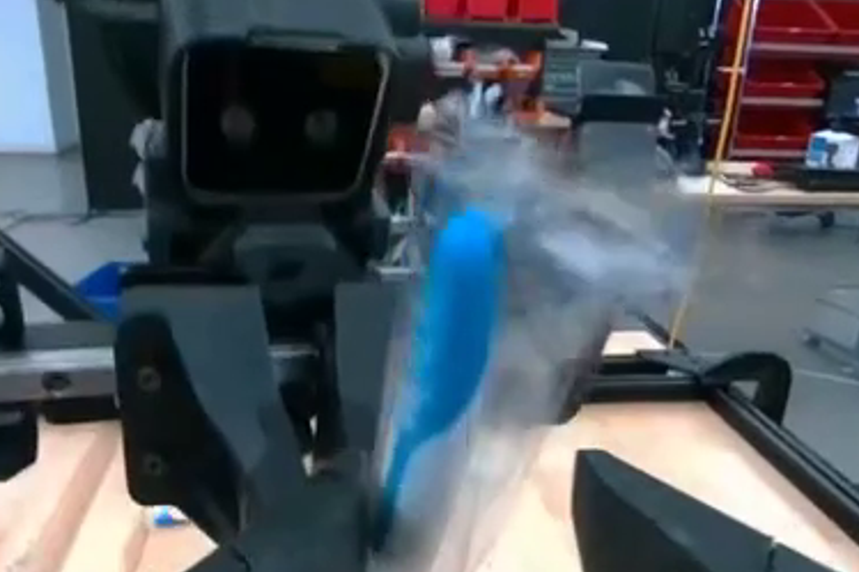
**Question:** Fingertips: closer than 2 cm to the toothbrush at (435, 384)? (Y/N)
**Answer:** N

